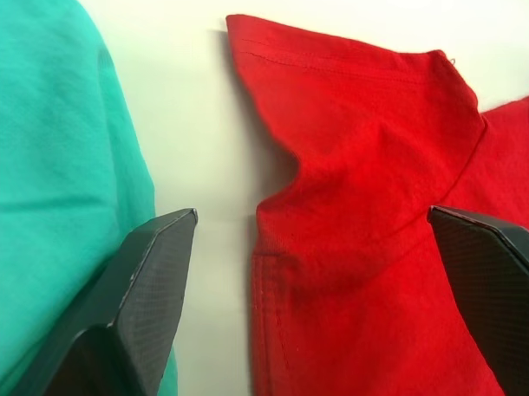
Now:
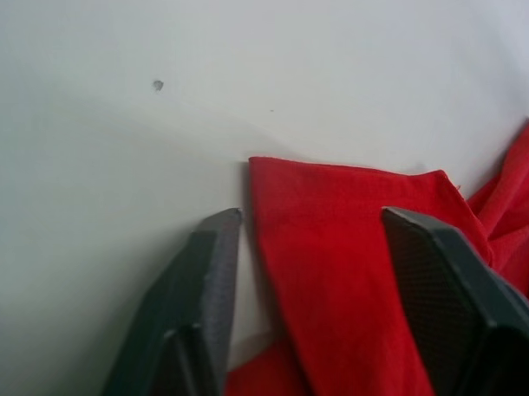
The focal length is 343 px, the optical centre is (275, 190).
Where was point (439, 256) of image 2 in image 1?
on the gripper
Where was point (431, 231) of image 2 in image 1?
on the gripper
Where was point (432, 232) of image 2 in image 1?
on the gripper
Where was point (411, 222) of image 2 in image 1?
on the gripper
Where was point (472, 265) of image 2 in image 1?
on the gripper
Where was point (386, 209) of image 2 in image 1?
on the gripper
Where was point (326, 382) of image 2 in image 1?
out of view
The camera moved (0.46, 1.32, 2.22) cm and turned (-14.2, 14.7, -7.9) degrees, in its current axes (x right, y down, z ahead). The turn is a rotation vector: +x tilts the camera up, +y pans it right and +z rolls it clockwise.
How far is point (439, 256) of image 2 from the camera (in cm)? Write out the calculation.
Same point in image 1: it moves with the camera, so can't triangulate
Depth by eye ≈ 6.8 cm
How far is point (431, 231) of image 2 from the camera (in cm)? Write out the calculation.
Same point in image 1: it moves with the camera, so can't triangulate
Depth by eye ≈ 7.3 cm
